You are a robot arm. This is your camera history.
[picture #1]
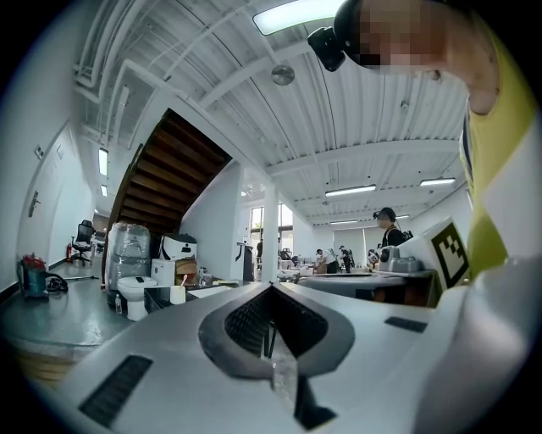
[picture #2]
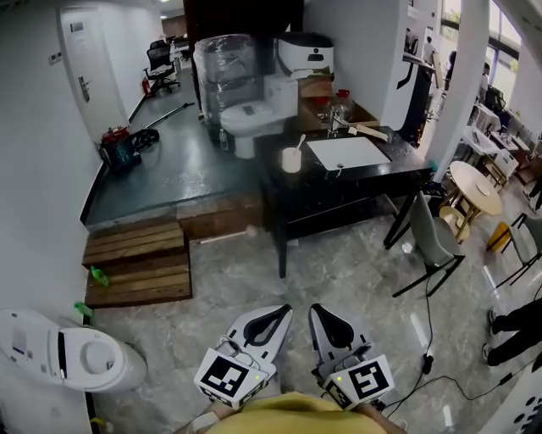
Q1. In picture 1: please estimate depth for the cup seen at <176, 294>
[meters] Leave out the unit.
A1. 0.56

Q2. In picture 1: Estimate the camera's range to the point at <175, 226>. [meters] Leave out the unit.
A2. 2.63

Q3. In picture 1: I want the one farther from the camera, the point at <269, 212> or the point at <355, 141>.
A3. point at <269, 212>

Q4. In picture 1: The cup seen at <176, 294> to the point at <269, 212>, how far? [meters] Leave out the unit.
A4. 2.24

